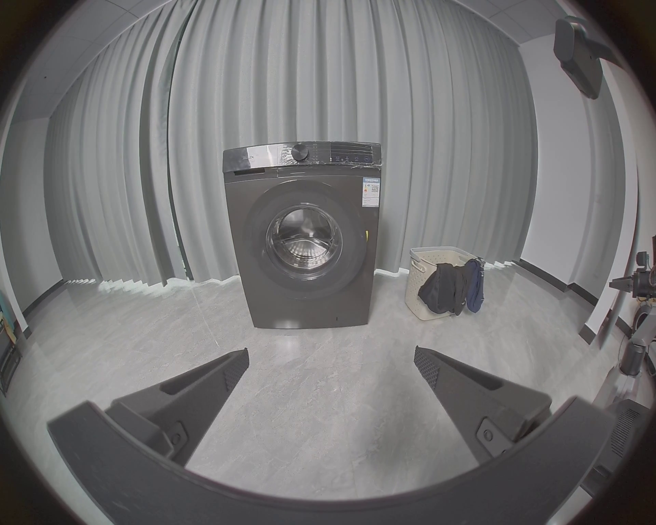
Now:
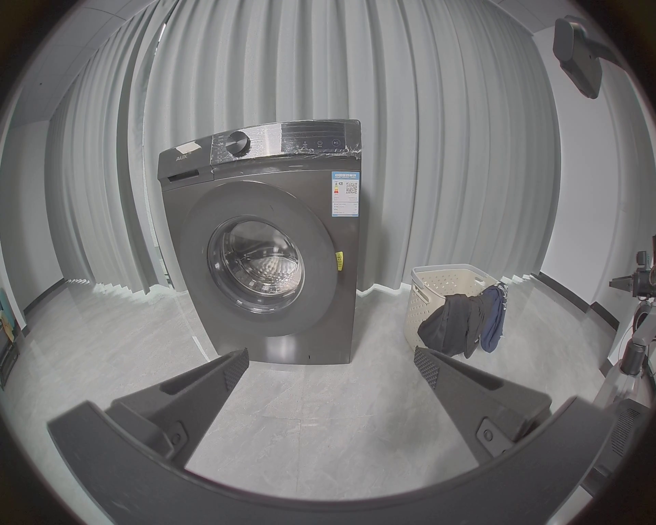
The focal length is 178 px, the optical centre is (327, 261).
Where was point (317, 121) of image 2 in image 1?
[353, 142]
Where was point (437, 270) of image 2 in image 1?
[429, 251]
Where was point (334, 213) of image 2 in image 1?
[364, 205]
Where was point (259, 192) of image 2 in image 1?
[317, 188]
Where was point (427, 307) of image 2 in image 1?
[424, 275]
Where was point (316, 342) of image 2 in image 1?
[344, 304]
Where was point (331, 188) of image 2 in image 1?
[362, 188]
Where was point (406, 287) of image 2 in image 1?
[404, 271]
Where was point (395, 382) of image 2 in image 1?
[404, 335]
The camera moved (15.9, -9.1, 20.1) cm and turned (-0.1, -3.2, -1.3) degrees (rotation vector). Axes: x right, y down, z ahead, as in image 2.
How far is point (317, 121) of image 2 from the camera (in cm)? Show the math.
Same point in image 1: (353, 142)
Lens distortion: too large to triangulate
Depth by eye ≈ 34.7 cm
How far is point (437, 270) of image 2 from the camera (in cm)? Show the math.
Same point in image 1: (429, 251)
Lens distortion: too large to triangulate
Depth by eye ≈ 75.2 cm
